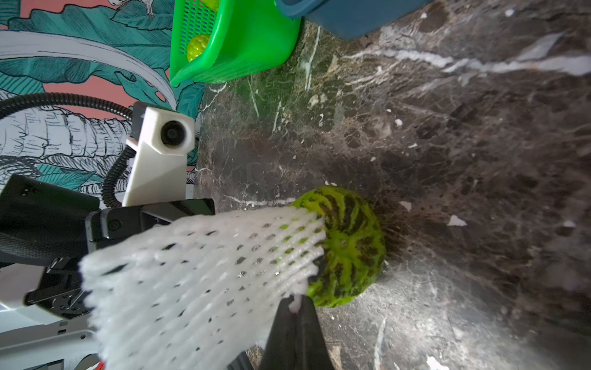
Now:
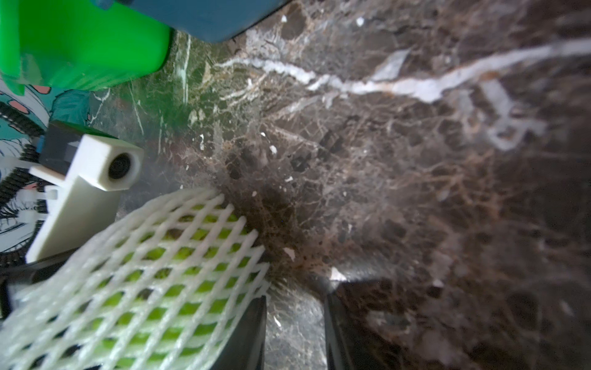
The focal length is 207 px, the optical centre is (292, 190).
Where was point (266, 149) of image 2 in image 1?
[390, 122]
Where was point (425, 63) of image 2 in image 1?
[578, 43]
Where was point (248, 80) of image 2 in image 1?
[378, 67]
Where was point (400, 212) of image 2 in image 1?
[534, 167]
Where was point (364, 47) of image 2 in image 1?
[511, 33]
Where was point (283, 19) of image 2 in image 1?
[423, 16]
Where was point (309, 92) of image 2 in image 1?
[444, 74]
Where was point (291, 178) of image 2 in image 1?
[415, 144]
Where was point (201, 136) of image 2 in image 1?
[321, 115]
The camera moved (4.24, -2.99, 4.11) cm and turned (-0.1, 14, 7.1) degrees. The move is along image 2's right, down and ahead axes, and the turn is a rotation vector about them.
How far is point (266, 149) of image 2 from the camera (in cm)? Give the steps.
Same point in image 1: (390, 122)
Lens distortion: small
Without the rotation = (390, 122) rotated by (0.1, -14, -7.1) degrees = (325, 119)
Disparity in x = 325 - 266 = 59 px
Pixels from centre = 325 - 292 = 33 px
Depth = (focal length * move right - pixels from centre * move ahead) / disparity = (207 * 4.24 - 33 * 4.11) / 59 = (877.68 - 135.63) / 59 = 742.05 / 59 = 12.6 cm
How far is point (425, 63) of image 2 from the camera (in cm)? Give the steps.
Same point in image 1: (578, 43)
Lens distortion: small, but non-square pixels can throw off triangulation
Depth: about 7.3 cm
